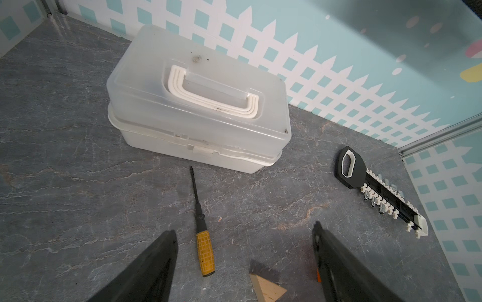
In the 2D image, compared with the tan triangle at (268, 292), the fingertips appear higher.
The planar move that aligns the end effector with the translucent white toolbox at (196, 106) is 60 mm left and 33 mm up.
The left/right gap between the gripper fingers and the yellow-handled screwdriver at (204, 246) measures 57 mm left.
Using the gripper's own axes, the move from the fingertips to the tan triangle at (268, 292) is 38 mm right, 204 mm down and 70 mm forward.
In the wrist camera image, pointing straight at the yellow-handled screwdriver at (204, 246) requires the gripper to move down.
